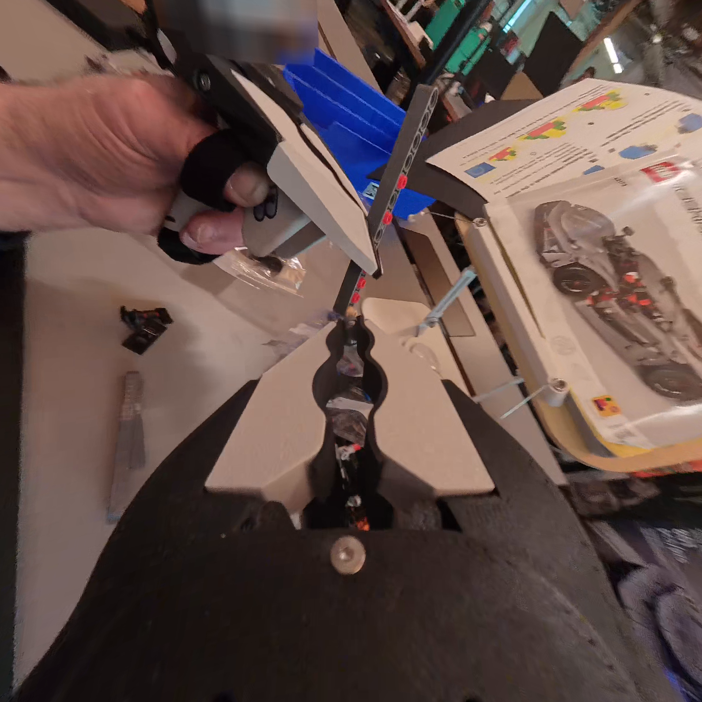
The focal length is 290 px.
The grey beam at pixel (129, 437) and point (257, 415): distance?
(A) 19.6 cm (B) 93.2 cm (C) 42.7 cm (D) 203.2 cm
(A)
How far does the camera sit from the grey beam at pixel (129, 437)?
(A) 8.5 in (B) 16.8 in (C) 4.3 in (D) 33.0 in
(A)
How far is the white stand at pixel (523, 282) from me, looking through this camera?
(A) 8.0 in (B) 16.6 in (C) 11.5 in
(C)
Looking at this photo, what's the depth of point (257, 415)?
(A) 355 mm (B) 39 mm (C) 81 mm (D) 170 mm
(C)
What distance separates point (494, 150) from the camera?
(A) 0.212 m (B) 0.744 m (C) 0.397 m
(C)
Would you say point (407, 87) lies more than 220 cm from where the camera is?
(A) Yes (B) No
(A)
